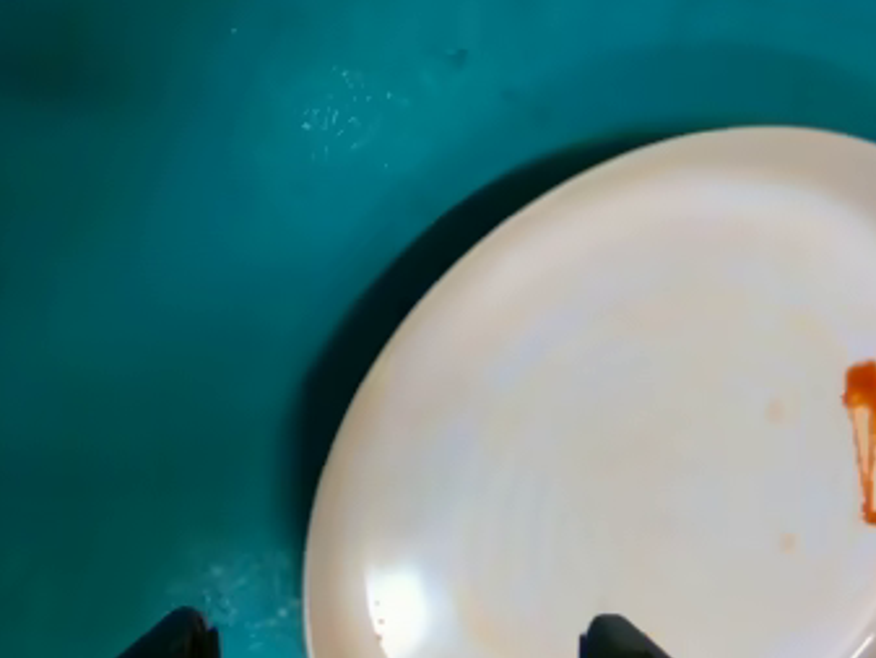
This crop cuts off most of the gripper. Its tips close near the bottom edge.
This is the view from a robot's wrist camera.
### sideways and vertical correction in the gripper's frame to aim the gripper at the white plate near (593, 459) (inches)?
The gripper should go 1.8 inches right and 1.5 inches down.

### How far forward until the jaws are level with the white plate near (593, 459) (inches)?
About 3.8 inches along the axis.

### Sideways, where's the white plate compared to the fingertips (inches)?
It comes to 1.8 inches right.

